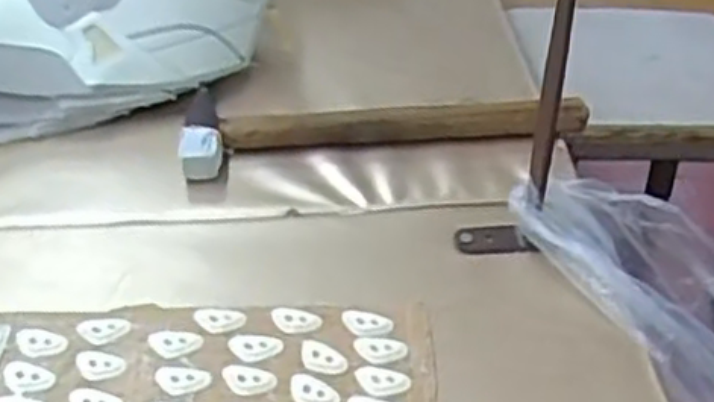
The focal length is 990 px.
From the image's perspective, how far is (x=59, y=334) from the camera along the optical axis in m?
0.483

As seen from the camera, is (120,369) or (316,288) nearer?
(120,369)

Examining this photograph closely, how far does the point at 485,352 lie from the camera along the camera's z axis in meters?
0.485

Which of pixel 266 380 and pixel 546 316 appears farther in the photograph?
pixel 546 316

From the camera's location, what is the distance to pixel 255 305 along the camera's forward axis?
50.8 cm

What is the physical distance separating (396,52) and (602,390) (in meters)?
0.337

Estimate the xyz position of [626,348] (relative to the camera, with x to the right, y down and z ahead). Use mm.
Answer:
(135, 74, 494)

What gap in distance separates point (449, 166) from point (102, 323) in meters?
0.228

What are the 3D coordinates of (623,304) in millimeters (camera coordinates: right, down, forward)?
(138, 53, 508)

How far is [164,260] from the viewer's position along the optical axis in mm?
533

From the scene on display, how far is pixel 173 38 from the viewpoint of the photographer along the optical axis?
2.075 feet

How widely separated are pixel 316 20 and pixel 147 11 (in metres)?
0.134

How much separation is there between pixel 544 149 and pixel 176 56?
250 mm

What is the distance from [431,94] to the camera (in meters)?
0.710

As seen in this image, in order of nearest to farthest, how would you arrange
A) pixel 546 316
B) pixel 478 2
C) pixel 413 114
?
pixel 546 316 → pixel 413 114 → pixel 478 2

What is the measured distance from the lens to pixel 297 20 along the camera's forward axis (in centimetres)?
72.0

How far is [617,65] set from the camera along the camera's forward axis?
1173mm

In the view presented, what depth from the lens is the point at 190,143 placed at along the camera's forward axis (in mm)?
590

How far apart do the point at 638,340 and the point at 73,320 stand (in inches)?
11.15

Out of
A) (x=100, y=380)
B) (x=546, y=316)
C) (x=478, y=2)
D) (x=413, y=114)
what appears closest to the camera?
(x=100, y=380)

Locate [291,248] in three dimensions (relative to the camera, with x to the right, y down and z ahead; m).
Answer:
(-0.036, 0.026, 0.544)

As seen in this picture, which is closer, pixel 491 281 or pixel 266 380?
pixel 266 380

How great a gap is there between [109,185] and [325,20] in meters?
0.212
